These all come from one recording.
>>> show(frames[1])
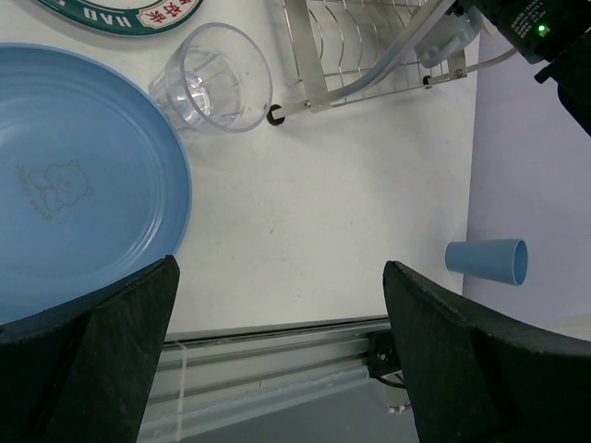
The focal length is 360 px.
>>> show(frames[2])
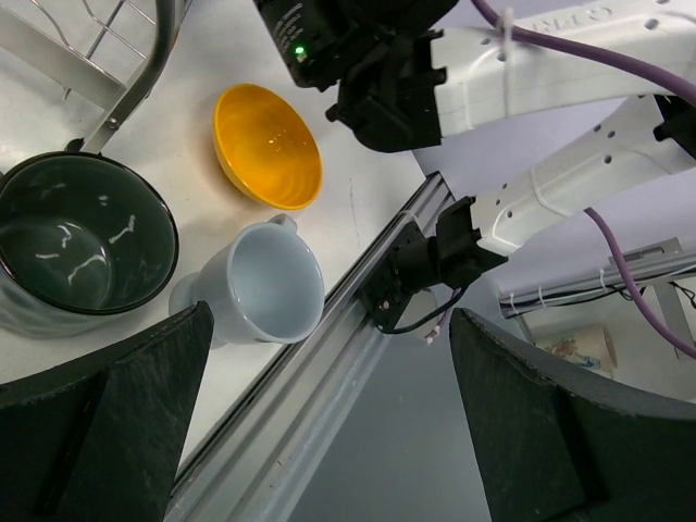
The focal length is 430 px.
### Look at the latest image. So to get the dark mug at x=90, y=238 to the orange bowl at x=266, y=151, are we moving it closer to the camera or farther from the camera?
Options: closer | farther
farther

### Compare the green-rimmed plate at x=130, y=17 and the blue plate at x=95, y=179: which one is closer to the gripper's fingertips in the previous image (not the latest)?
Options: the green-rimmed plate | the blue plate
the blue plate

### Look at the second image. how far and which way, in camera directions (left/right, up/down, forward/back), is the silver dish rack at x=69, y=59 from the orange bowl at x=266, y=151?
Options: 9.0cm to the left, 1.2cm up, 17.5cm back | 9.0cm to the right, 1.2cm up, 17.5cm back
9.0cm to the left, 1.2cm up, 17.5cm back

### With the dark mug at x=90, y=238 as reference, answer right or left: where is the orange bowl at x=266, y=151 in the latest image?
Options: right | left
right

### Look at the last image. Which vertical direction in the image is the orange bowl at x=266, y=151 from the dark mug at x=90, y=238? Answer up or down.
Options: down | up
up

